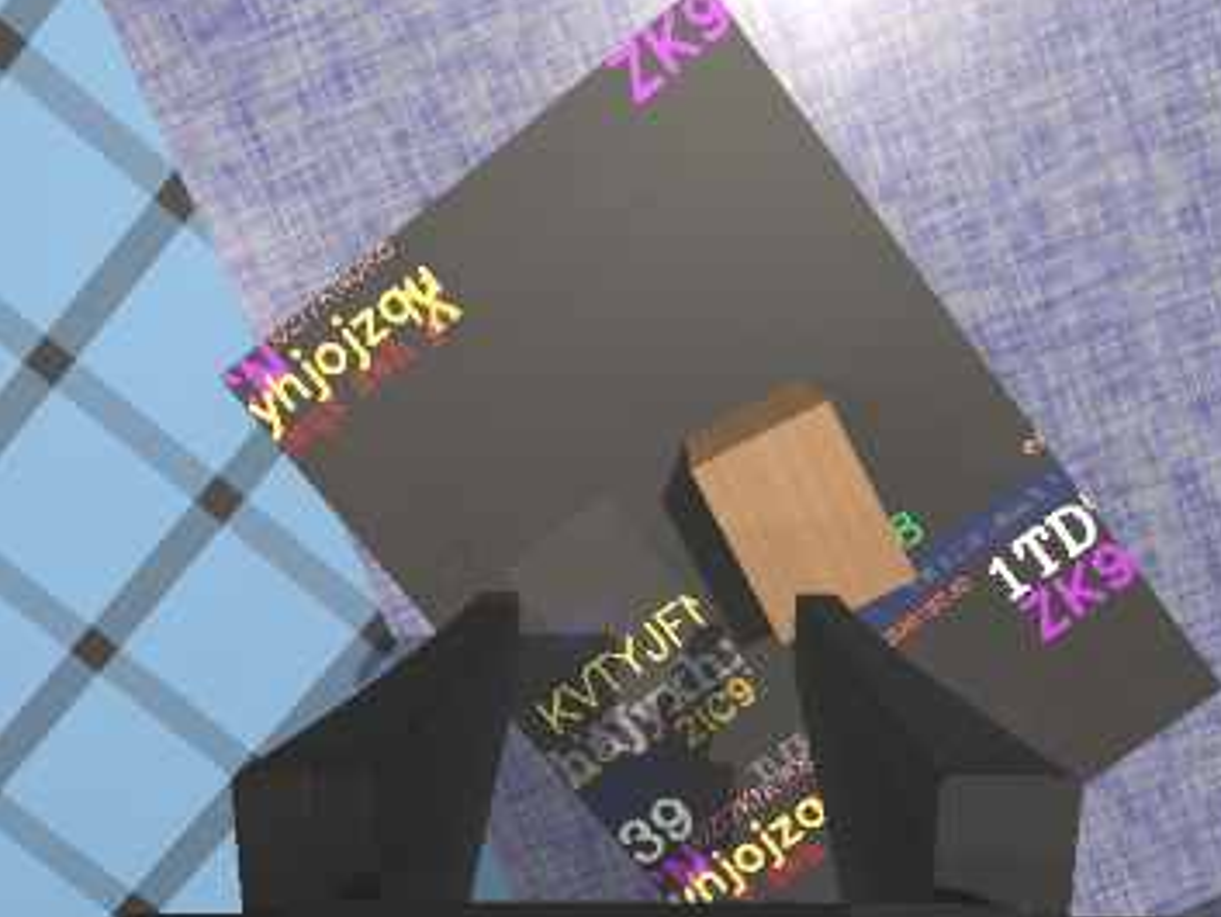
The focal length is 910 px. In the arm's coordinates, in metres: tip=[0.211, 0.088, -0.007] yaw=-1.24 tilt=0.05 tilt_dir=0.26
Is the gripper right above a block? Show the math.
Block: at (797, 503)
Going straight down, the gripper lands at: (656, 507)
Offset right in the image ≈ 0.029 m
Offset up in the image ≈ 0.010 m
Image right, in the arm's axes = (cos(yaw), sin(yaw)) = (cos(-1.24), sin(-1.24)) = (0.325, -0.946)
Image up, in the arm's axes = (-sin(yaw), cos(yaw)) = (0.946, 0.325)
Move = offset right * image right + offset up * image up = 0.029 * (0.325, -0.946) + 0.010 * (0.946, 0.325) = (0.019, -0.024) m
Target = tip + move = (0.211, 0.088) + (0.019, -0.024) = (0.230, 0.064) m
Length of the move = sqrt(0.019^2 + (-0.024)^2) = 0.031 m
Lined up (within 0.02 m)? 0.031 >= 0.02, so no
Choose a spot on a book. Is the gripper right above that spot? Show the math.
Book: at (579, 493)
Going straight down, the gripper lands at: (656, 507)
Offset right in the image ≈ -0.020 m
Offset up in the image ≈ 0.004 m
Image right, in the arm's axes = (cos(yaw), sin(yaw)) = (cos(-1.24), sin(-1.24)) = (0.325, -0.946)
Image up, in the arm's axes = (-sin(yaw), cos(yaw)) = (0.946, 0.325)
Move = offset right * image right + offset up * image up = -0.020 * (0.325, -0.946) + 0.004 * (0.946, 0.325) = (-0.003, 0.020) m
Target = tip + move = (0.211, 0.088) + (-0.003, 0.020) = (0.208, 0.108) m
Length of the move = sqrt((-0.003)^2 + 0.020^2) = 0.02022 m
Lined up (within 0.02 m)? 0.02022 >= 0.02, so no
